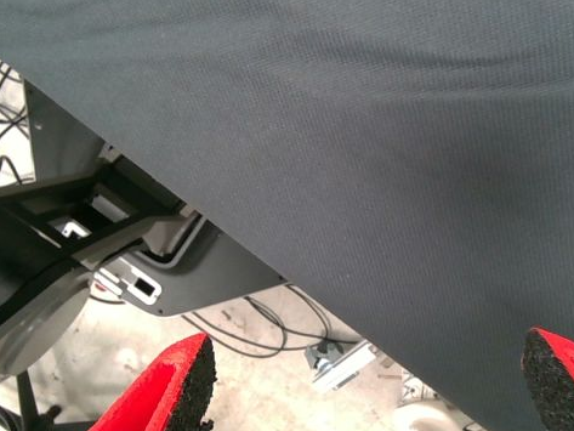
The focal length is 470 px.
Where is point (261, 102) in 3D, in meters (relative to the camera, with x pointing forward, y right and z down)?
(0.133, -0.007, -0.031)

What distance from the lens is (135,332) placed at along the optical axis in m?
1.524

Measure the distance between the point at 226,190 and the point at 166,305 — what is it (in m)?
0.842

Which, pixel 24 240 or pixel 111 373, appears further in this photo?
pixel 111 373

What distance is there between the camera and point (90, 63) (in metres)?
0.142

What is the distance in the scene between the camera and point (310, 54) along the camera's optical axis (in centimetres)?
12.4

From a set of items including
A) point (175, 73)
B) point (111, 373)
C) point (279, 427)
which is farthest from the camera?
point (111, 373)

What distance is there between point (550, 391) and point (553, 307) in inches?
2.24

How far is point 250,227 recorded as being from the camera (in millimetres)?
150

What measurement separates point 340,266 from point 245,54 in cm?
6.8

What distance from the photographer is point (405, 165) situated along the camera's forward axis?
12.8 centimetres

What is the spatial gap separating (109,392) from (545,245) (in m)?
1.807

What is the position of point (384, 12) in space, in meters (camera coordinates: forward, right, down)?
(0.115, 0.024, -0.050)

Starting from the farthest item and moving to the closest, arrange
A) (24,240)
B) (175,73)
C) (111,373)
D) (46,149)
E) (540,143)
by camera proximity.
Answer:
1. (111,373)
2. (46,149)
3. (24,240)
4. (175,73)
5. (540,143)

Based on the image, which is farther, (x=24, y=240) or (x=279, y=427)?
(x=279, y=427)

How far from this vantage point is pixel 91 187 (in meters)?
0.709

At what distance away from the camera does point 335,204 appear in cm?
13.9

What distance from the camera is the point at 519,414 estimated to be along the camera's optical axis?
14.8 centimetres

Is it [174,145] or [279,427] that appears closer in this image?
[174,145]

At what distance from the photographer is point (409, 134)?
4.90 inches

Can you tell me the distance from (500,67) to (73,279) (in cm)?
41.4

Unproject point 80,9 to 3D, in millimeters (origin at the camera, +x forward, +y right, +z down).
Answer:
(137, -57, -57)

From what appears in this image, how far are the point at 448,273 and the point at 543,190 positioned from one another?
3.6cm
